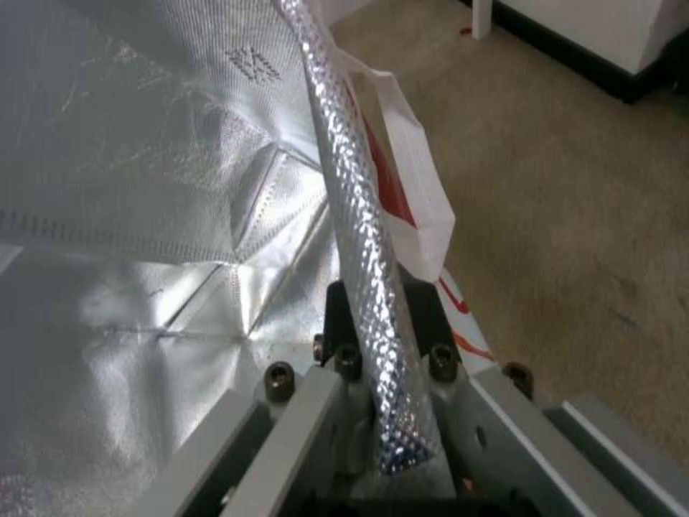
i need the depth for the spot at (453, 113)
[cm]

90.3 centimetres

Say the depth of the spot at (677, 138). [cm]

71.1 centimetres

What's the depth of the spot at (568, 155) in this frame? [cm]

75.2 centimetres

From this vantage point, how far off is the spot at (459, 118)? [cm]

88.7 centimetres

Which is farther out, the spot at (375, 52) or the spot at (583, 354)?

The spot at (375, 52)

Checking: how far is the spot at (617, 271) from my camera right now? [cm]

60.8 centimetres

